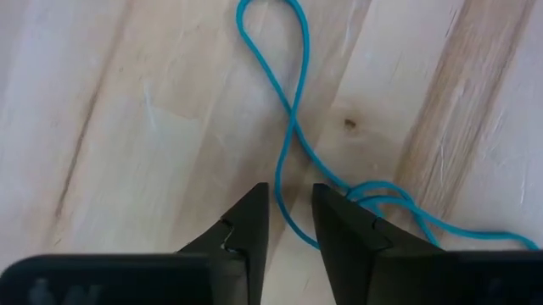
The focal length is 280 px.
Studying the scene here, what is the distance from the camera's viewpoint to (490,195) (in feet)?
0.338

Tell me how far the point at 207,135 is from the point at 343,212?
2.39 inches

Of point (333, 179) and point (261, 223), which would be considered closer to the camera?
point (261, 223)

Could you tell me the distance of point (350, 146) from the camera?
0.349 feet

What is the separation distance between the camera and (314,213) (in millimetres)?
103

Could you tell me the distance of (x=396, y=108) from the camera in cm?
10.4

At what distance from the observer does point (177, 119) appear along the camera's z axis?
11.1 cm

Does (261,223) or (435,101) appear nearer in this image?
(261,223)

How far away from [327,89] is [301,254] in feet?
0.216

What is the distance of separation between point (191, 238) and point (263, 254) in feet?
0.135

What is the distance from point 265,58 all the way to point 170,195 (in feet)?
0.221

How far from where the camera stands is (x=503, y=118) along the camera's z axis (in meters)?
0.101

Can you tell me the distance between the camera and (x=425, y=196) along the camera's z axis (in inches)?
4.14

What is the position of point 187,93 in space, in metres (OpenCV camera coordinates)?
(-0.033, -0.023, 0.110)

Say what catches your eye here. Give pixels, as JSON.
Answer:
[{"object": "blue band", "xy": [292, 127]}]

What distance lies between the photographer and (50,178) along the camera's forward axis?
11.7 centimetres

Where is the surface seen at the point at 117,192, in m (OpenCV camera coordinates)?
(-0.064, 0.018, 0.115)
